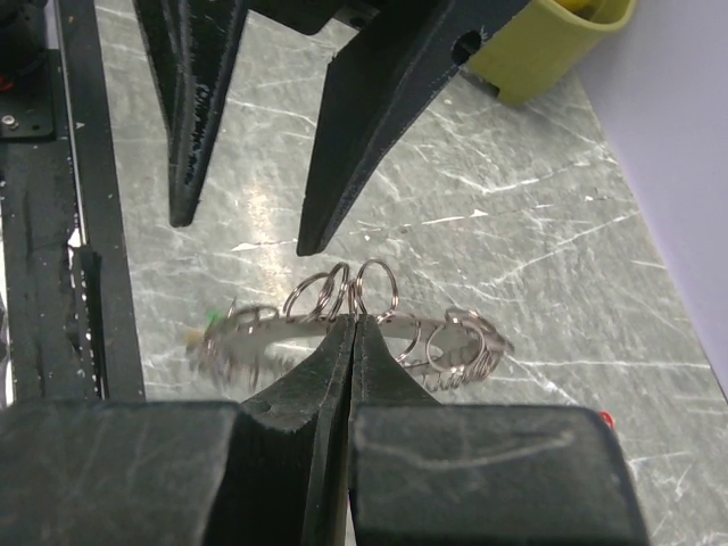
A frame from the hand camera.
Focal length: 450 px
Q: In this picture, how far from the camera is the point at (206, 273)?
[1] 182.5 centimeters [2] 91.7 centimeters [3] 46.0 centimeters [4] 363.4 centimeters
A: 3
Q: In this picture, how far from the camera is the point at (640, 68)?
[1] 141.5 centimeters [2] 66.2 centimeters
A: 2
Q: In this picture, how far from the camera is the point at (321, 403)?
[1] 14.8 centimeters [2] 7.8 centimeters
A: 2
